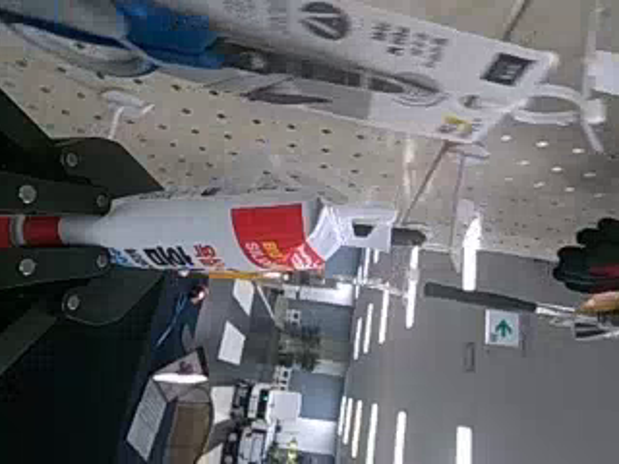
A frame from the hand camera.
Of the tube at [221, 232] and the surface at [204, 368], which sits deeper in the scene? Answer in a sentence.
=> Of the tube at [221, 232] and the surface at [204, 368], the more distant from the viewpoint is the surface at [204, 368].
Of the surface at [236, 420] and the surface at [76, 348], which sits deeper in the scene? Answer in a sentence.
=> Of the surface at [236, 420] and the surface at [76, 348], the more distant from the viewpoint is the surface at [236, 420].
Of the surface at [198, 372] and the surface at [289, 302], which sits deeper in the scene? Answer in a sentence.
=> Of the surface at [198, 372] and the surface at [289, 302], the more distant from the viewpoint is the surface at [289, 302].
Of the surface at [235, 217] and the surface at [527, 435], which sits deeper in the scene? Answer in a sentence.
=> Of the surface at [235, 217] and the surface at [527, 435], the more distant from the viewpoint is the surface at [527, 435].
